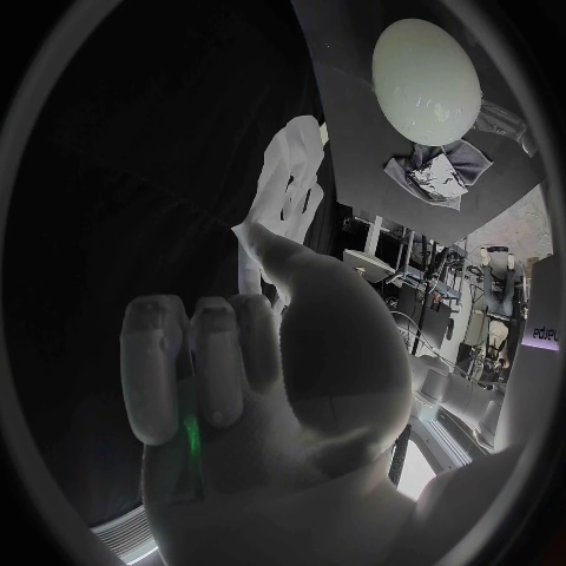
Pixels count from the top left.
Query: Could you estimate how far pixel x=256, y=135 is from the camera? Round it.
Result: Roughly 20 inches.
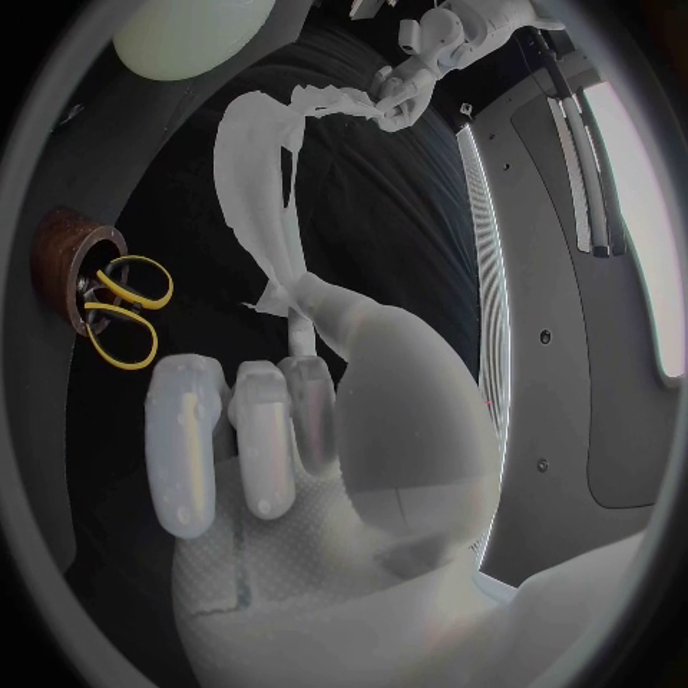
Query: Could you estimate how far pixel x=509, y=280 is from the camera? Round it.
Result: Roughly 45 inches.
